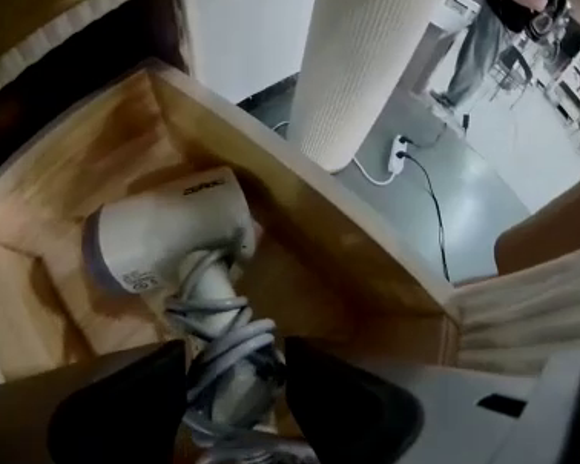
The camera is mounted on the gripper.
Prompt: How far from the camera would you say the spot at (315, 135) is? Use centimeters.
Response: Approximately 57.2 centimeters.

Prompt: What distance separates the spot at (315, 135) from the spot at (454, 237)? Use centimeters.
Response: About 59.0 centimeters, straight-line.

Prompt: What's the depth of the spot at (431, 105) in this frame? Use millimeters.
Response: About 1312 millimeters from the camera.

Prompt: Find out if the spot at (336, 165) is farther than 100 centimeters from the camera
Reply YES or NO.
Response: NO

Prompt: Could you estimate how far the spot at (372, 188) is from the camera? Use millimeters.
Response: About 738 millimeters.

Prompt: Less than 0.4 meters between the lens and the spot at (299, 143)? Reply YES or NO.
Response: NO

